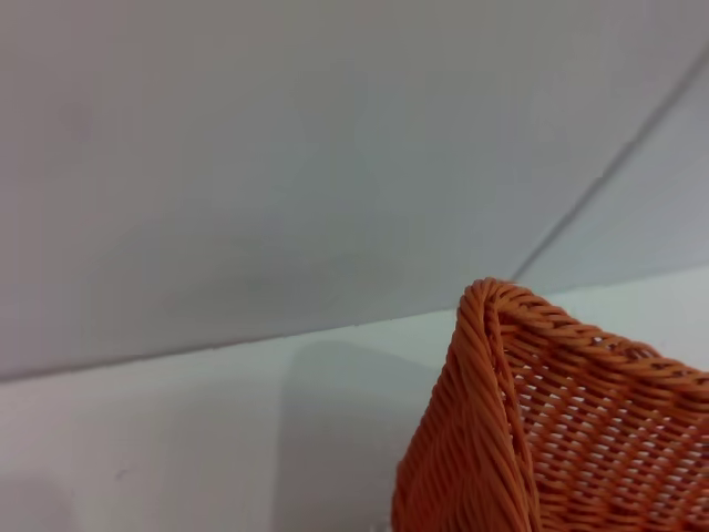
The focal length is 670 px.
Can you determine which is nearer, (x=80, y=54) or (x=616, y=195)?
(x=80, y=54)

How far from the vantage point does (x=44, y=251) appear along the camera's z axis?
233 mm

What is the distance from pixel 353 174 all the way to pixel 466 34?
67 millimetres

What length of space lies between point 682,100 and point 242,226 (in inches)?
9.02

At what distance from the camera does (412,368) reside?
369 mm

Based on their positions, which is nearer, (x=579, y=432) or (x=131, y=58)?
(x=131, y=58)

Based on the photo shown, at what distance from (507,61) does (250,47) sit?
0.338ft

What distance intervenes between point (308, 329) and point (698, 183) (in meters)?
0.268

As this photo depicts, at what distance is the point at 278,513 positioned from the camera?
27.8cm

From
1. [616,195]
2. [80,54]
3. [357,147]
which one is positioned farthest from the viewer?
[616,195]

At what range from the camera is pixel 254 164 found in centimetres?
24.2

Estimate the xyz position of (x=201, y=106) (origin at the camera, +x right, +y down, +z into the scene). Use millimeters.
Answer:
(-46, -52, 215)

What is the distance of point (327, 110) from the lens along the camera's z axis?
237mm

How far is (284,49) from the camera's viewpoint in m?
0.211

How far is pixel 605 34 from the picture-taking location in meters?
0.267

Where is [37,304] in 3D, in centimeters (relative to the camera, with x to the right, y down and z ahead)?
(-11.4, 1.3, 25.1)

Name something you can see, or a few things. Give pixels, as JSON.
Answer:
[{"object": "orange basket", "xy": [497, 421]}]

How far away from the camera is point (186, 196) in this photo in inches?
9.46
